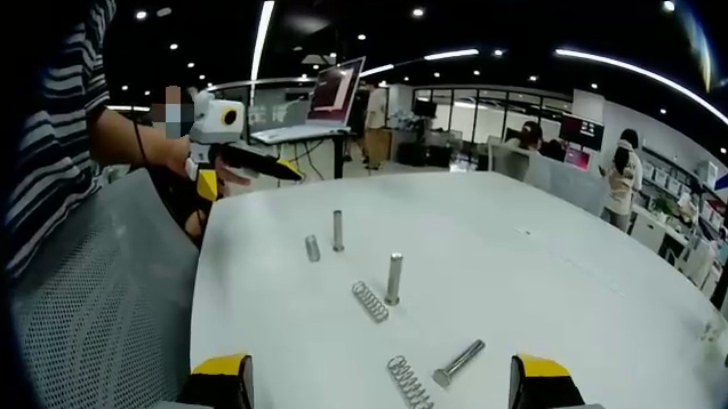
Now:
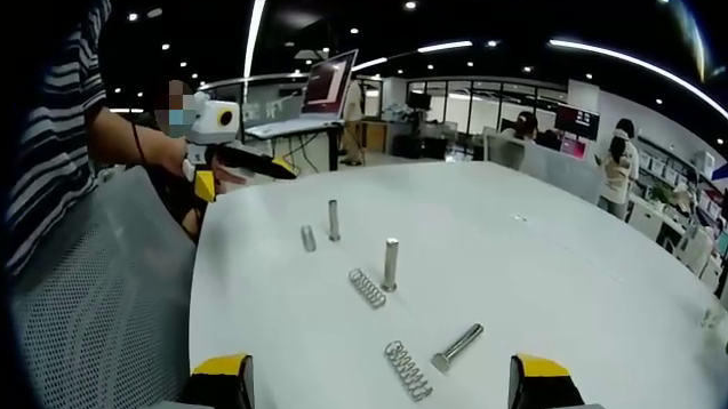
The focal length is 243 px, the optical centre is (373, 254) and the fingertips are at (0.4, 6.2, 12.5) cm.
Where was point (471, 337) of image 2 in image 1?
[472, 353]
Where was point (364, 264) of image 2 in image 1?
[367, 277]
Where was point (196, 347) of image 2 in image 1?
[196, 351]
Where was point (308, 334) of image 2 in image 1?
[310, 345]
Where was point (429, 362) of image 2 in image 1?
[430, 378]
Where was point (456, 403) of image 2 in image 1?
out of view
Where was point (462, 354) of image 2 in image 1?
[463, 370]
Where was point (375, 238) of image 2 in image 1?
[379, 251]
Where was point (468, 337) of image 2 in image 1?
[469, 353]
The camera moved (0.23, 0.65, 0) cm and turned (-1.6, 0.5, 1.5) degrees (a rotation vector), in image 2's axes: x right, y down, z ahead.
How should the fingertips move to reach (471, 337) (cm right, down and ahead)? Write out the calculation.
In image 1: (472, 353)
Lens distortion: too large to triangulate
Depth ≈ 19.1 cm
Right of the camera ≈ 8.5 cm
Down from the camera ≈ 7.3 cm
Offset = (right, down, depth) - fingertips = (8.5, 7.3, 19.1) - (0.4, 6.2, 12.5) = (8.1, 1.1, 6.6) cm
Between the fingers? no
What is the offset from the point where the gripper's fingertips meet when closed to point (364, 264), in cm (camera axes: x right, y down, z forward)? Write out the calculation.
In image 1: (367, 277)
Lens distortion: small
With the camera's turn undone = (367, 277) rotated by (1.6, -0.5, -1.5) degrees = (365, 270)
Shift in y = 270 - 264 = 6 px, too small to triangulate
Depth ≈ 29.6 cm
Right of the camera = (x - centre x) × depth / focal length = (364 - 373) × 29.6 / 243 = -1.1 cm
Down from the camera = (y - centre y) × depth / focal length = (264 - 254) × 29.6 / 243 = 1.2 cm
Offset = (right, down, depth) - fingertips = (-1.1, 1.2, 29.6) - (0.4, 6.2, 12.5) = (-1.5, -5.0, 17.1) cm
Between the fingers? no
